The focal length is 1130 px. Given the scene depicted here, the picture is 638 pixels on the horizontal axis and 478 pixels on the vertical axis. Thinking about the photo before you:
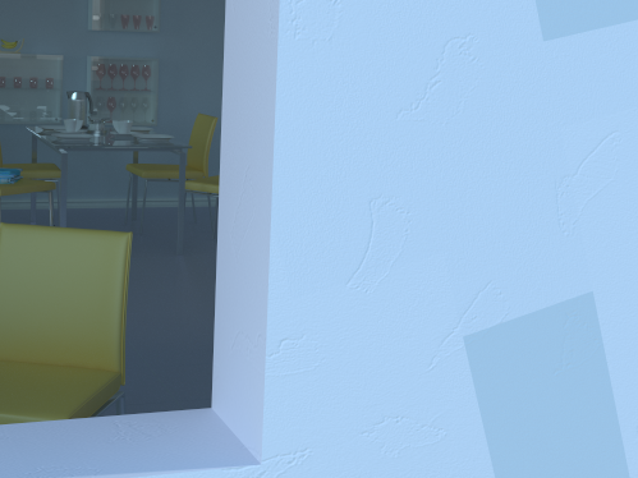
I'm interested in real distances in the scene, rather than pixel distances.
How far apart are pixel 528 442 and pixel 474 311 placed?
0.62 ft

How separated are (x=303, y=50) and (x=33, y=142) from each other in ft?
19.5

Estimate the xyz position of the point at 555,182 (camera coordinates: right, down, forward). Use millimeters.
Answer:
(285, -69, 1367)

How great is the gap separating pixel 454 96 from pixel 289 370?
36cm

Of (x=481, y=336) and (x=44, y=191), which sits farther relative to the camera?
(x=44, y=191)

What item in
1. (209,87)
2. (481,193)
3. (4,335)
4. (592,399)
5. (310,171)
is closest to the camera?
(310,171)

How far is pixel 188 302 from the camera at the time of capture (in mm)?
5088

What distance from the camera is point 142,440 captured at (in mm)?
1347

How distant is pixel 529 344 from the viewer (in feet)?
4.58

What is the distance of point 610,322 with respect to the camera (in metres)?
1.43

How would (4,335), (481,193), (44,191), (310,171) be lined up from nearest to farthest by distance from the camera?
(310,171), (481,193), (4,335), (44,191)

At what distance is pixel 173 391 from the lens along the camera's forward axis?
3831 mm

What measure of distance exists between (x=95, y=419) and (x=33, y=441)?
0.10m

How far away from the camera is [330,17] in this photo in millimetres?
1225

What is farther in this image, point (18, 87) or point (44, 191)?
point (18, 87)

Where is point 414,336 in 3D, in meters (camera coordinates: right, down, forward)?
(0.11, 0.11, 1.33)

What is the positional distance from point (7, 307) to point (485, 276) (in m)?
1.75

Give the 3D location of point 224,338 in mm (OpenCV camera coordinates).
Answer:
(-117, 122, 1414)

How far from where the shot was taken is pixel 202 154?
269 inches

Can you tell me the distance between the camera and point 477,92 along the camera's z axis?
4.29ft

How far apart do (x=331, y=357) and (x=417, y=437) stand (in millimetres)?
154

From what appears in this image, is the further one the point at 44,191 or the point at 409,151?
the point at 44,191

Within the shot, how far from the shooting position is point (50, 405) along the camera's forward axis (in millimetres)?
2463
